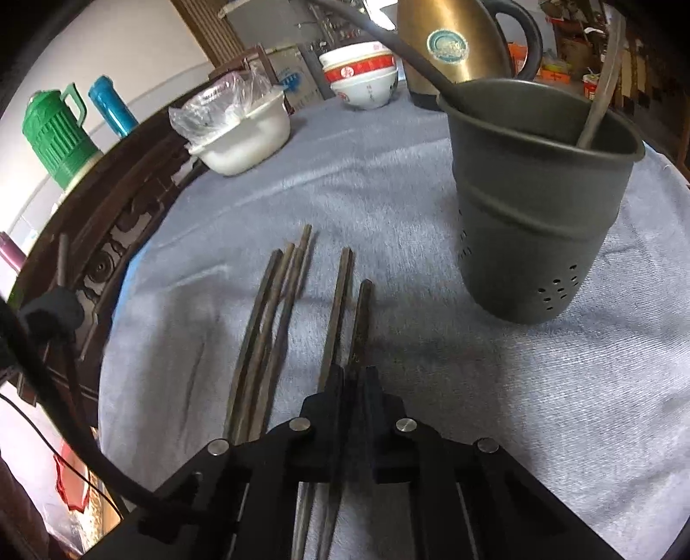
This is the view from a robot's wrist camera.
Operator: Let me check the distance from the surface at (x=431, y=311) to the surface at (x=191, y=473). (Unit: mm) Leave out the unit.
Robot: 132
Operator: Which one's nearer, the surface at (x=279, y=356) or the surface at (x=191, y=473)?
Robot: surface at (x=191, y=473)
Operator: how far is the surface at (x=279, y=356) from the surface at (x=484, y=366) in real life
(Unit: mm) Leave out the unit.
Robot: 118
Operator: Judge whether the surface at (x=431, y=311) lies more than 93 mm away from the camera.
Robot: yes
